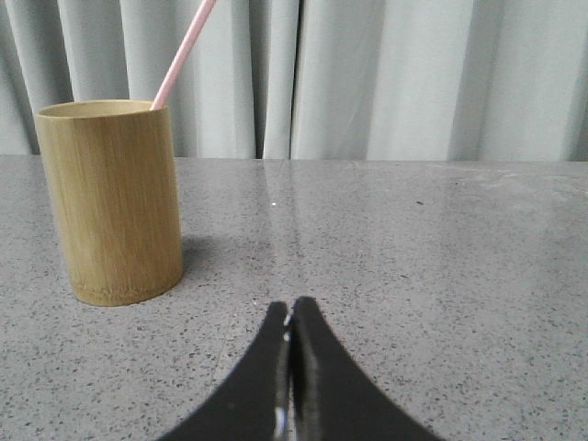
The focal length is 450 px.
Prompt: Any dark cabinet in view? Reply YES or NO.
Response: NO.

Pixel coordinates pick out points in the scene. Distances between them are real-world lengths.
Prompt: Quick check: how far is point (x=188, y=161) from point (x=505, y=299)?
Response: Approx. 48.8 cm.

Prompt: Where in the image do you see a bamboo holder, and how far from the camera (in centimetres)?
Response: (x=113, y=200), 28.2 cm

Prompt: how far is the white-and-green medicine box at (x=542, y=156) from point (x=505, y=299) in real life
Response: There isn't a white-and-green medicine box in this view.

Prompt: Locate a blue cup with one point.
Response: I can't see the blue cup here.

